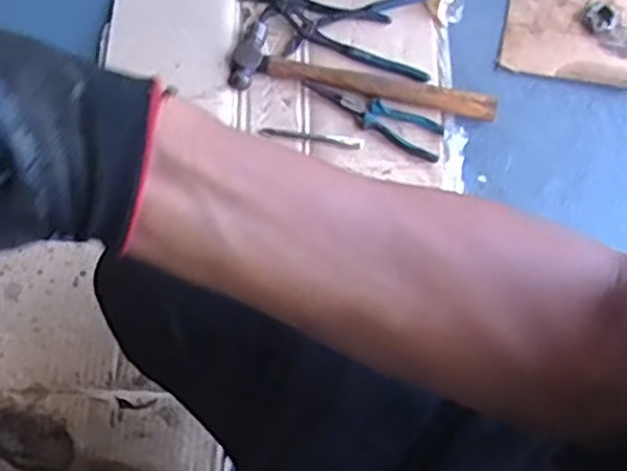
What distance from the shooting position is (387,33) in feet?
3.32

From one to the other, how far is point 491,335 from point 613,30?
0.83 m

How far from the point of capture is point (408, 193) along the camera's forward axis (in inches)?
13.23

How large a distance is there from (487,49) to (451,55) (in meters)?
0.05

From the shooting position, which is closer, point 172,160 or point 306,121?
point 172,160

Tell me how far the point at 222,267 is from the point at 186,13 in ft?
2.63

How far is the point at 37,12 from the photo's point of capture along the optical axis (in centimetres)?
113.2

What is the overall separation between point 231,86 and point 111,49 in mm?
170

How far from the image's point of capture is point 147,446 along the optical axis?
87.1cm

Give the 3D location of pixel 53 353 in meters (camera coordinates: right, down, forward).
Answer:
(-0.301, 0.136, 0.870)

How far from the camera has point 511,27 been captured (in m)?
1.04

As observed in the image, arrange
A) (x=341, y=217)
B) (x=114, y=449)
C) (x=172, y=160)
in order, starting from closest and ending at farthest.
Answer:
(x=172, y=160)
(x=341, y=217)
(x=114, y=449)

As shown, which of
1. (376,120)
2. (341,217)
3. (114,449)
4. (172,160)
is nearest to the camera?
(172,160)

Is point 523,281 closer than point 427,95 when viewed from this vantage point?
Yes

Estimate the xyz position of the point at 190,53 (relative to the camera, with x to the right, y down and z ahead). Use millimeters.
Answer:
(-164, -242, 987)

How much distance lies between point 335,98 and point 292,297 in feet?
2.25

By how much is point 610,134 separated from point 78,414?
0.74 metres

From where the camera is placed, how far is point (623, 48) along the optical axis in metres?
1.01

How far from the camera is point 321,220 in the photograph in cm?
30.9

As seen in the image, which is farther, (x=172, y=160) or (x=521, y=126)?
(x=521, y=126)

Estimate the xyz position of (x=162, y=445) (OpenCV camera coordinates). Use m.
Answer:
(-0.174, 0.240, 0.871)

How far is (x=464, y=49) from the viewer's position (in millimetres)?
1011

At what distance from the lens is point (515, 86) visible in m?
0.99
